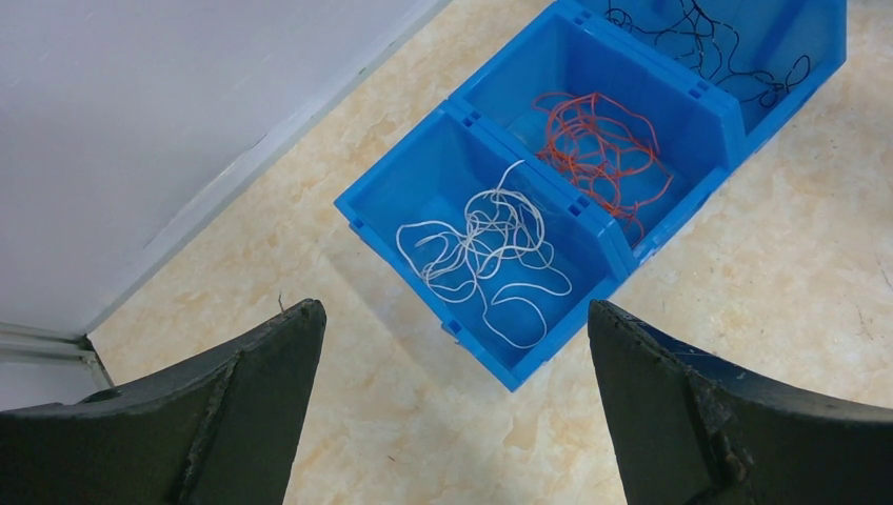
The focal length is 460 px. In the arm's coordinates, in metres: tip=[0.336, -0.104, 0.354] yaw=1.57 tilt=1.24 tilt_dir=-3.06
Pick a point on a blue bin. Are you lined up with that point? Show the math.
Blue bin: at (448, 162)
Where the gripper would land if lowered vertically: (537, 387)
Offset right in the image ≈ -0.077 m
Offset up in the image ≈ 0.234 m
Image right, in the arm's axes = (cos(yaw), sin(yaw)) = (cos(1.57), sin(1.57)) = (0.001, 1.000)
Image up, in the arm's axes = (-sin(yaw), cos(yaw)) = (-1.000, 0.001)
Move = offset right × image right + offset up × image up = -0.077 × (0.001, 1.000) + 0.234 × (-1.000, 0.001) = (-0.234, -0.077) m
Target = tip + move = (0.336, -0.104) + (-0.234, -0.077) = (0.102, -0.181) m
Length of the move = √((-0.234)² + (-0.077)²) = 0.246 m
Lined up (within 0.02 m)? 0.246 ≥ 0.02, so no
